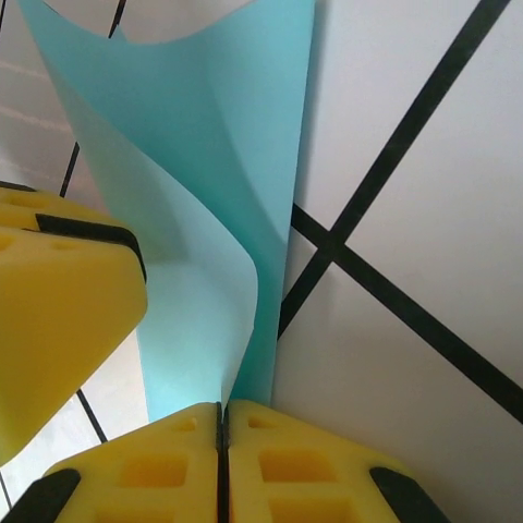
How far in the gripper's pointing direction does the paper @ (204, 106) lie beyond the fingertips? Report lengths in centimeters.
Close to 3.9 cm.
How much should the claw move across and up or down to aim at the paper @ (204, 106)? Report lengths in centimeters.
Jog 0.5 cm to the left and 6.1 cm up.
